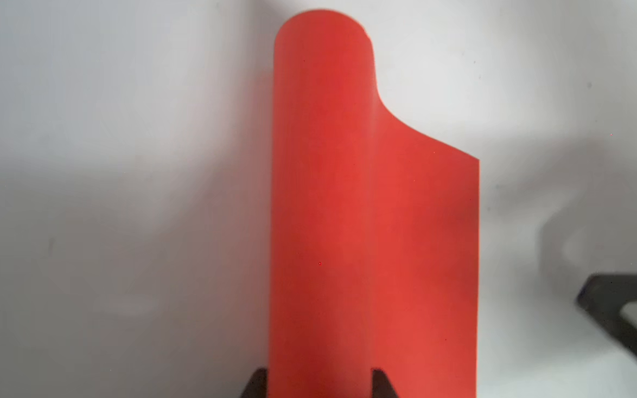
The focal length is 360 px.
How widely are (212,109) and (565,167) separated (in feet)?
0.57

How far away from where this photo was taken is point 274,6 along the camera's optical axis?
115 millimetres

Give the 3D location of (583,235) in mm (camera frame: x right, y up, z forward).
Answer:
(131, -17, 181)

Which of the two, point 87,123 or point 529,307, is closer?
point 87,123

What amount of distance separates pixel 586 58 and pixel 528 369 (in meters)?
0.18

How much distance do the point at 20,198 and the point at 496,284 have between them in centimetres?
15.4

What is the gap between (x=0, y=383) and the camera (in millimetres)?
75

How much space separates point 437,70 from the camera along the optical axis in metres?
0.15

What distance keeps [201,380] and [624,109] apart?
280mm

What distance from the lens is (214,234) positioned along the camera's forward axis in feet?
0.32

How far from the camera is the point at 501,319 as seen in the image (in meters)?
0.14

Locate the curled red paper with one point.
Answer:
(368, 225)

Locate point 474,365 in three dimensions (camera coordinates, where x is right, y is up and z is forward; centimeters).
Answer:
(5.5, -5.5, 13.3)

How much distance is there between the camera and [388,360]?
11.4cm

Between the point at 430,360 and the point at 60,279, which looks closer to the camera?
the point at 60,279

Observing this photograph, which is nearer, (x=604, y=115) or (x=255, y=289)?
(x=255, y=289)

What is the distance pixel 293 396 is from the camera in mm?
74

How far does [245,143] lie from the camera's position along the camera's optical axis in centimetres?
10.4
